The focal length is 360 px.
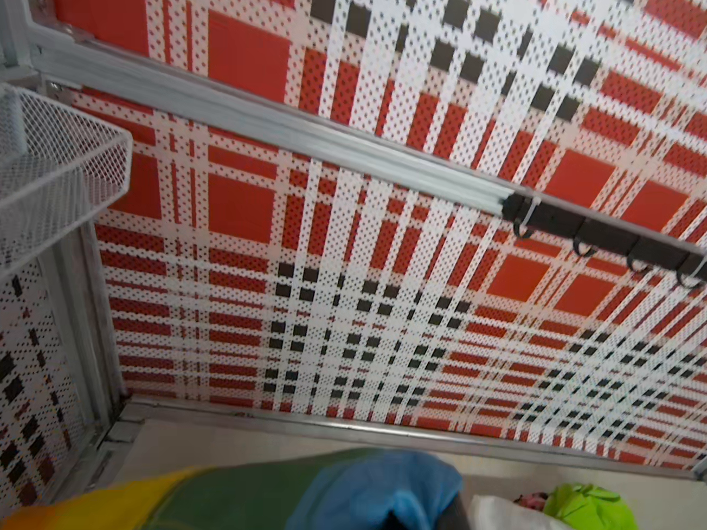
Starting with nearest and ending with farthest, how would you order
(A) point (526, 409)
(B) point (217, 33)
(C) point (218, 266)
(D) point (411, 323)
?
(B) point (217, 33) → (C) point (218, 266) → (D) point (411, 323) → (A) point (526, 409)

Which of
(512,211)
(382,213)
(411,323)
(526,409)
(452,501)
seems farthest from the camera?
(526,409)

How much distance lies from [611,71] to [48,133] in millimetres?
497

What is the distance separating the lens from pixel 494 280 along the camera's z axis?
19.34 inches

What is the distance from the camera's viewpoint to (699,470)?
696 mm

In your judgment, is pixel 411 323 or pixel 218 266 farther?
pixel 411 323

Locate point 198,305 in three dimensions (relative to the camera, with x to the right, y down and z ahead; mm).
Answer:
(-202, 54, 544)

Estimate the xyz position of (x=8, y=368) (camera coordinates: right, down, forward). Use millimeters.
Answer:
(-346, 102, 448)

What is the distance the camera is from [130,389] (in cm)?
64.0

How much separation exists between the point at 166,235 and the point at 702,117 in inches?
24.41

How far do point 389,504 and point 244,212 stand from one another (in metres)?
0.415

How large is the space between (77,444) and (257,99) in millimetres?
533

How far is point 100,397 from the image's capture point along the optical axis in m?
0.593

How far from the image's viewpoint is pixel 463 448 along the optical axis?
0.658m

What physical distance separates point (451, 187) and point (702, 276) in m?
0.371

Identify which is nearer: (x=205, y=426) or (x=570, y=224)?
(x=570, y=224)

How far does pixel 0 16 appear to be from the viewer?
1.089 feet

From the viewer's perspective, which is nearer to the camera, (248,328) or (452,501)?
(452,501)

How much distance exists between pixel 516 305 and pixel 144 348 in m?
0.548

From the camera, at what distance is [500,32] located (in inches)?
12.88

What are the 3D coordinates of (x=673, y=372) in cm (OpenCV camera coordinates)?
(59.7, 18.7, 57.2)

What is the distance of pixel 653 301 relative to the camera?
48.7 cm

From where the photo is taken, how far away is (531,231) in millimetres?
399
